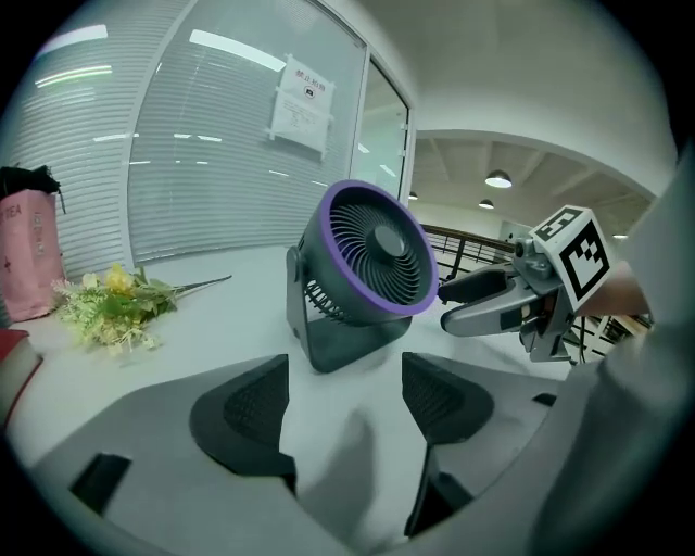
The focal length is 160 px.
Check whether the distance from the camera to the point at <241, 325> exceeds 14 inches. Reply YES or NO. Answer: NO
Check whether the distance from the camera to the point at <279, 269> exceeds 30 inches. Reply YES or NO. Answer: NO
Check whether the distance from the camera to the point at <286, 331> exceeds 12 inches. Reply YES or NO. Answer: NO
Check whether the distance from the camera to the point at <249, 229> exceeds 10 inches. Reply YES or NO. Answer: YES
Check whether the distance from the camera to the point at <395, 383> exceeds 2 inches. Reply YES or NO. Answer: YES
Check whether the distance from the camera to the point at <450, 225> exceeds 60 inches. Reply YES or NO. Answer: YES
